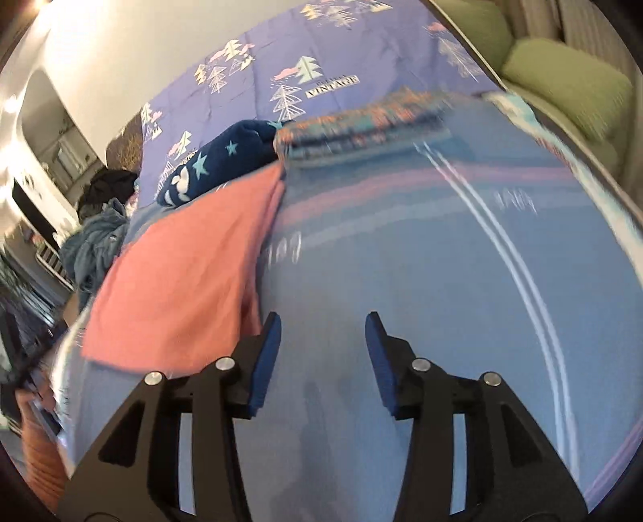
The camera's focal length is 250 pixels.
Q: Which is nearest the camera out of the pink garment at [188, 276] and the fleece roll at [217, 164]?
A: the pink garment
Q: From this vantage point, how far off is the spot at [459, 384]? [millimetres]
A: 66 millimetres
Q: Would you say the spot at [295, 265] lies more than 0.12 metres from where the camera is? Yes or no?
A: yes
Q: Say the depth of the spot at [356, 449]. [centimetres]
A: 10.4 centimetres
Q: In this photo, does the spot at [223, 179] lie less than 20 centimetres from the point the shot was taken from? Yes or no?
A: no
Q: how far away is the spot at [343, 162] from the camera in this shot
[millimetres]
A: 286 millimetres
